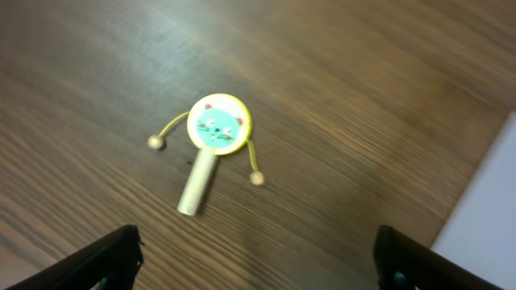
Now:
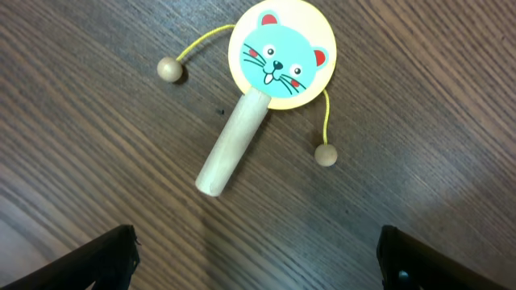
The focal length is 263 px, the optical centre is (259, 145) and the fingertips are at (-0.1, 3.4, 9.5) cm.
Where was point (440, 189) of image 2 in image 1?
[338, 190]
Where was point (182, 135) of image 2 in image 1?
[166, 182]
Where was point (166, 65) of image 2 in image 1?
[153, 139]
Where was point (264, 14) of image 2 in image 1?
[205, 104]
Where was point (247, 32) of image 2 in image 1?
[197, 114]
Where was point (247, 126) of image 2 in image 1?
[205, 167]
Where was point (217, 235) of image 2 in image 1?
[198, 251]
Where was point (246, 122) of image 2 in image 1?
[203, 165]
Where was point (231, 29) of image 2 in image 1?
[188, 114]
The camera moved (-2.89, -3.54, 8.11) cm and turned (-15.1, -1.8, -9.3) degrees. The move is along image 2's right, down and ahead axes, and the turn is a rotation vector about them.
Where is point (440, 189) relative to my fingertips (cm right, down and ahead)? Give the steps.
Match in image 1: (338, 190)
Lens distortion: small
Without the rotation = (338, 190) rotated by (15.1, 1.8, 9.3) degrees = (343, 133)
Shift in x = 343 - 440 = -97 px
Pixels from centre = 343 - 259 = 84 px
Depth = (focal length * move right - pixels from centre * move ahead) / shift = (263 * (-2.89) - 84 * 8.11) / (-97) = (-760.07 - 681.24) / (-97) = -1441.31 / (-97) = 14.9 cm
Right of the camera ~ 10.5 cm
Down from the camera ~ 2.5 cm
Offset = (right, down, depth) - fingertips = (10.5, 2.5, 14.9) - (-0.1, 3.4, 9.5) = (10.6, -0.9, 5.4) cm
Between the fingers? no
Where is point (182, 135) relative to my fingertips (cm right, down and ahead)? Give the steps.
Match in image 1: (166, 182)
Lens distortion: small
Without the rotation = (166, 182) rotated by (15.1, 1.8, 9.3) degrees = (176, 98)
Shift in y = 98 - 135 = -37 px
Pixels from centre = 98 - 145 = -47 px
Depth = (focal length * move down - pixels from centre * move ahead) / shift = (263 * (-3.54) - (-47) * 8.11) / (-37) = (-931.02 - (-381.17)) / (-37) = -549.85 / (-37) = 14.9 cm
Right of the camera = (x - centre x) * depth / focal length = (182 - 259) * 14.9 / 263 = -4.4 cm
Down from the camera = (y - centre y) * depth / focal length = (135 - 145) * 14.9 / 263 = -0.6 cm
Offset = (right, down, depth) - fingertips = (-4.4, -0.6, 14.9) - (-0.1, 3.4, 9.5) = (-4.3, -4.0, 5.4) cm
Between the fingers? no
